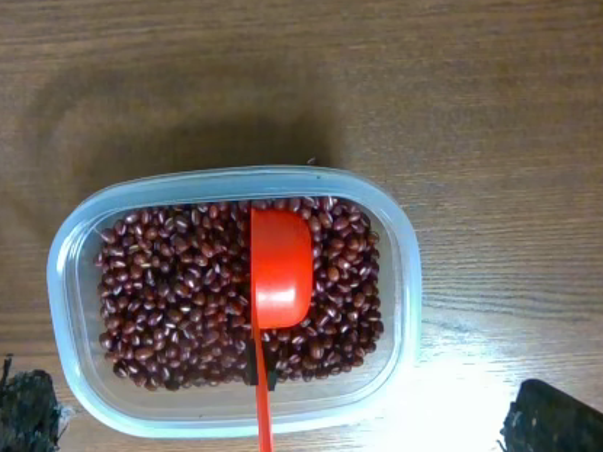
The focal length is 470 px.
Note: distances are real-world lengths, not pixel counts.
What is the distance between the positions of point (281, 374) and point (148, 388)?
65 mm

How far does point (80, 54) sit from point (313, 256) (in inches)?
6.57

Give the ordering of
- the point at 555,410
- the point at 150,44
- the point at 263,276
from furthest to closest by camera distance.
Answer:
1. the point at 150,44
2. the point at 263,276
3. the point at 555,410

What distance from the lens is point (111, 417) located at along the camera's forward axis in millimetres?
209

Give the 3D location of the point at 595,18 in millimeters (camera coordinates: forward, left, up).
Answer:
(261, -161, 114)

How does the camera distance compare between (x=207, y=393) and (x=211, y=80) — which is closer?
(x=207, y=393)

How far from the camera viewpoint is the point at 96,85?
0.832 feet

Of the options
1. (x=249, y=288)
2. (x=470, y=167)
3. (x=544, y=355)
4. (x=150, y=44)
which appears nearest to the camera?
(x=249, y=288)

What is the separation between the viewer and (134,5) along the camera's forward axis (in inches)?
9.73

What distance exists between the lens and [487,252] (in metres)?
0.283

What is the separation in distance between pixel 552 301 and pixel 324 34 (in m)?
0.210

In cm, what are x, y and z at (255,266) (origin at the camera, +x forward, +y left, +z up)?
(20.4, 2.0, -1.8)

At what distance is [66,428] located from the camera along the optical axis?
29.0 cm

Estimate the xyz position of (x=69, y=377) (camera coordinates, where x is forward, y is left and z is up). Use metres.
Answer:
(0.204, 0.103, -0.067)

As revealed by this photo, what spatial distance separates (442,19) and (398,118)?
57 millimetres

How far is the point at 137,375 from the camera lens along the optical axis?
22.7cm

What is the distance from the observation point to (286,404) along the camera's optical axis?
0.225m

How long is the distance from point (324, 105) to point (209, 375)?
15.5 centimetres

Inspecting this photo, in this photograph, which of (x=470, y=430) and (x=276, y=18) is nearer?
(x=276, y=18)

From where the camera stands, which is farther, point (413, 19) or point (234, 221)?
point (413, 19)

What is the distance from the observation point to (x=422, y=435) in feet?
0.999

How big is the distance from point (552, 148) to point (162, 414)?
255 millimetres

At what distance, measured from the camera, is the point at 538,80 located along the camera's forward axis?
26.6 cm
